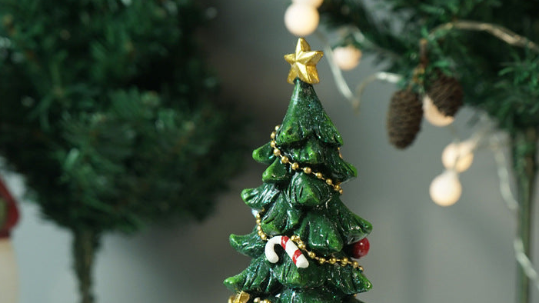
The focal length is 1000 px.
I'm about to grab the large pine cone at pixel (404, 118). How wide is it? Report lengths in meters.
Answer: 0.015 m
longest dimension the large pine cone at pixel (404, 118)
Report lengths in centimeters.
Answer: 2.5 cm
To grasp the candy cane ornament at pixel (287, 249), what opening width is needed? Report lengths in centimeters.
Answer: 0.9 cm
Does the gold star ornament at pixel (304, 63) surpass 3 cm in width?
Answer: No
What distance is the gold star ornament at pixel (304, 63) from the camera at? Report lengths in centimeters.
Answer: 33.9 cm
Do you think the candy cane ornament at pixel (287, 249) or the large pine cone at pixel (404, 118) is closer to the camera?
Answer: The candy cane ornament
